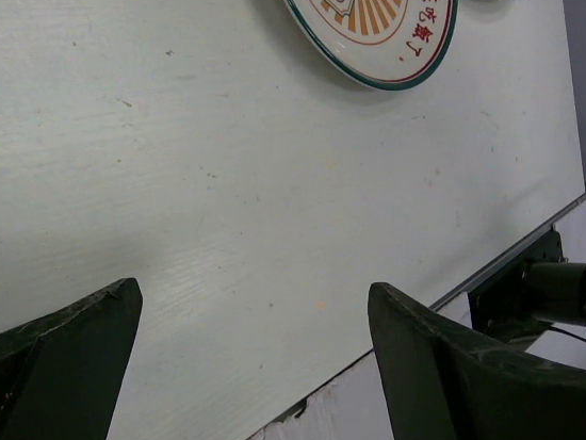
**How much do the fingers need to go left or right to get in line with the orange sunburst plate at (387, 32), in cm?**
9.4 centimetres right to line up with the orange sunburst plate at (387, 32).

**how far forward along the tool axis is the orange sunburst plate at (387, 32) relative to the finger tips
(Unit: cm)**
Close to 23.8 centimetres.

